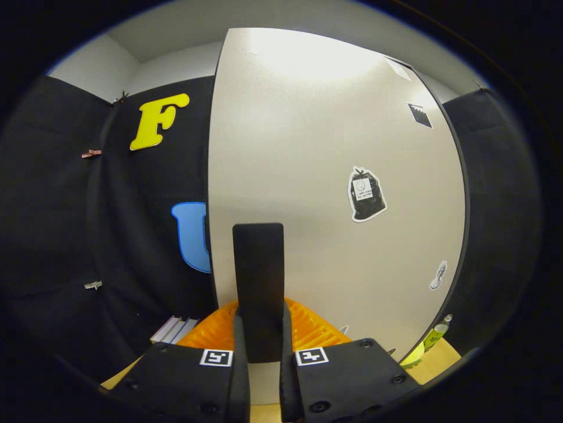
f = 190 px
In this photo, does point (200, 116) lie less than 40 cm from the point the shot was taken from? no
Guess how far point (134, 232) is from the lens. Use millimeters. 592 mm
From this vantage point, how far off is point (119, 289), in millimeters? 546 mm
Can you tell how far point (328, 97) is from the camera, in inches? 6.7 in
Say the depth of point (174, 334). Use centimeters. 31.1 cm
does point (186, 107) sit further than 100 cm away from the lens no
